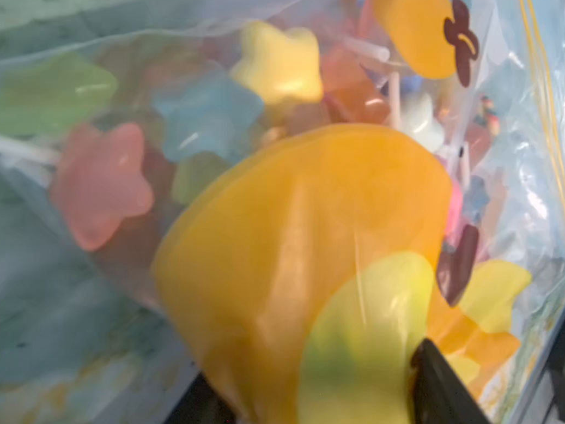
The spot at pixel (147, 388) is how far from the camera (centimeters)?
approximately 10.7 cm
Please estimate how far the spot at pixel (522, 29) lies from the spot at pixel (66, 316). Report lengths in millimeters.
approximately 260 mm
